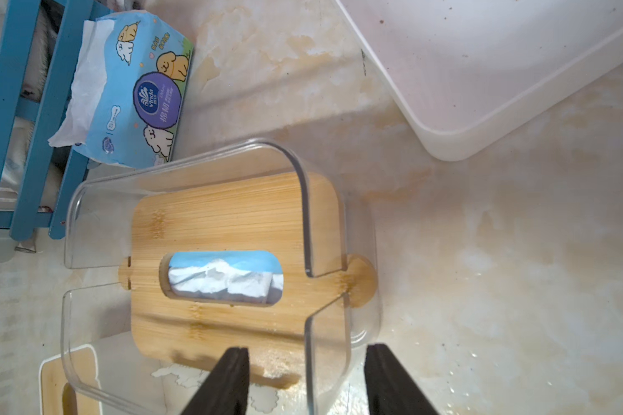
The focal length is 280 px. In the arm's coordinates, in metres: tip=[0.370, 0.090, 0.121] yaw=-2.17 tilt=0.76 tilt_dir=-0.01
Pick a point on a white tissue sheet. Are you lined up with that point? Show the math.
White tissue sheet: at (90, 71)
Going straight down, the gripper lands at: (380, 312)
Gap right in the image ≈ -0.274 m
Gap up in the image ≈ 0.208 m
Image right, in the arm's axes = (cos(yaw), sin(yaw)) = (cos(-2.17), sin(-2.17)) = (-0.564, -0.826)
Image up, in the arm's axes = (-sin(yaw), cos(yaw)) = (0.826, -0.564)
Move = gap right * image right + gap up * image up = -0.274 * (-0.564, -0.826) + 0.208 * (0.826, -0.564) = (0.326, 0.109) m
New position = tip + move = (0.370, 0.090) + (0.326, 0.109) = (0.696, 0.199) m
Distance to move = sqrt(0.326^2 + 0.109^2) = 0.344 m
Lined up (within 0.02 m)? 0.344 >= 0.02, so no
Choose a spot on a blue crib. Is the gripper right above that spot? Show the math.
Blue crib: at (1, 96)
Going straight down, the gripper lands at: (380, 312)
Gap right in the image ≈ -0.367 m
Gap up in the image ≈ 0.186 m
Image right, in the arm's axes = (cos(yaw), sin(yaw)) = (cos(-2.17), sin(-2.17)) = (-0.564, -0.826)
Image up, in the arm's axes = (-sin(yaw), cos(yaw)) = (0.826, -0.564)
Move = gap right * image right + gap up * image up = -0.367 * (-0.564, -0.826) + 0.186 * (0.826, -0.564) = (0.361, 0.198) m
New position = tip + move = (0.370, 0.090) + (0.361, 0.198) = (0.731, 0.288) m
Distance to move = sqrt(0.361^2 + 0.198^2) = 0.412 m
Lined up (within 0.02 m)? 0.412 >= 0.02, so no
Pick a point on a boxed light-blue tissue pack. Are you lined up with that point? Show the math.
Boxed light-blue tissue pack: at (134, 58)
Going straight down, the gripper lands at: (380, 312)
Gap right in the image ≈ -0.204 m
Gap up in the image ≈ 0.201 m
Image right, in the arm's axes = (cos(yaw), sin(yaw)) = (cos(-2.17), sin(-2.17)) = (-0.564, -0.826)
Image up, in the arm's axes = (-sin(yaw), cos(yaw)) = (0.826, -0.564)
Move = gap right * image right + gap up * image up = -0.204 * (-0.564, -0.826) + 0.201 * (0.826, -0.564) = (0.281, 0.055) m
New position = tip + move = (0.370, 0.090) + (0.281, 0.055) = (0.651, 0.145) m
Distance to move = sqrt(0.281^2 + 0.055^2) = 0.286 m
Lined up (within 0.02 m)? 0.286 >= 0.02, so no
